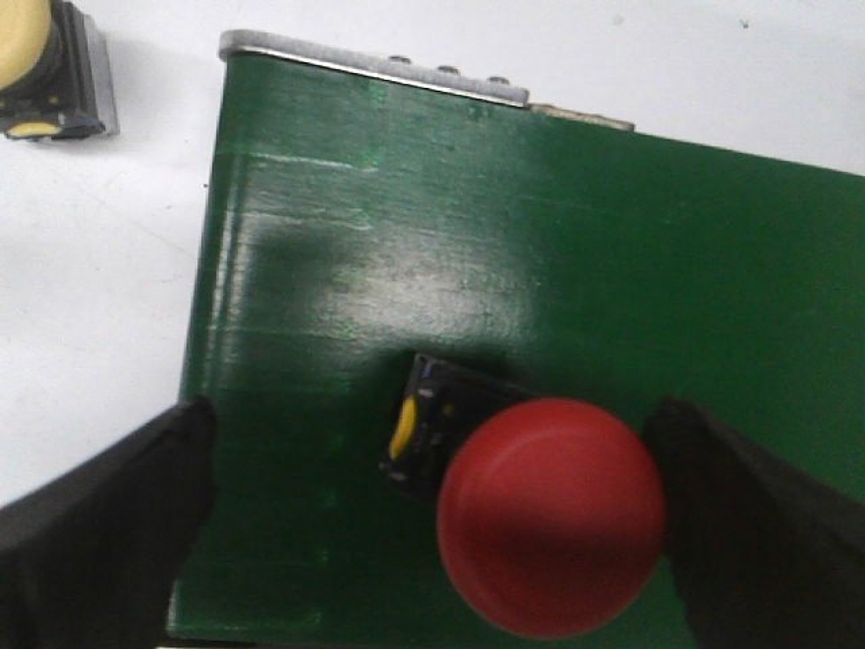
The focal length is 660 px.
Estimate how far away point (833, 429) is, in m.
0.20
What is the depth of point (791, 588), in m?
0.08
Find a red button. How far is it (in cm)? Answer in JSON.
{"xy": [554, 513], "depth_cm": 11.1}
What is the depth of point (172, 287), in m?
0.23
